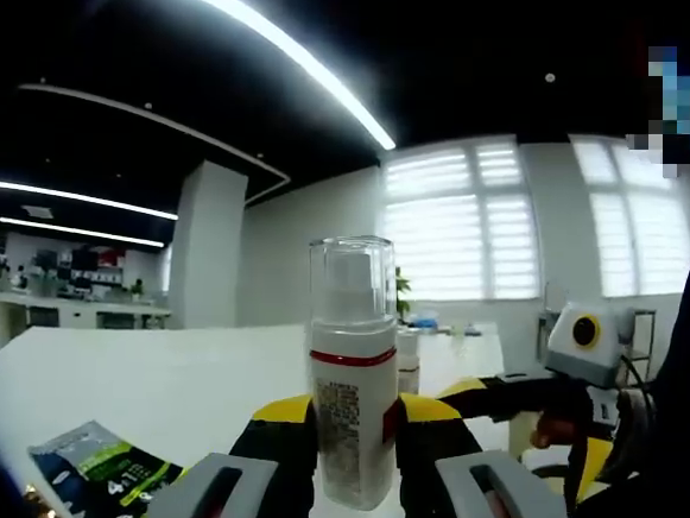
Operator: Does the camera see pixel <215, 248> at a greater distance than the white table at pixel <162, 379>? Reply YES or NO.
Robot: YES.
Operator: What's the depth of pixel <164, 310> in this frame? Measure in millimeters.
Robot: 2019 mm.
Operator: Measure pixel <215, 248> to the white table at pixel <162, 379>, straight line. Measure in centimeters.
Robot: 265.2 cm.
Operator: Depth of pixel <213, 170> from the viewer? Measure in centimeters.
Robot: 267.6 cm.
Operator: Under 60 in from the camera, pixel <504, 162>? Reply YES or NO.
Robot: NO.
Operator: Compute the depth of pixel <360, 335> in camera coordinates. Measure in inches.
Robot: 2.9 in.
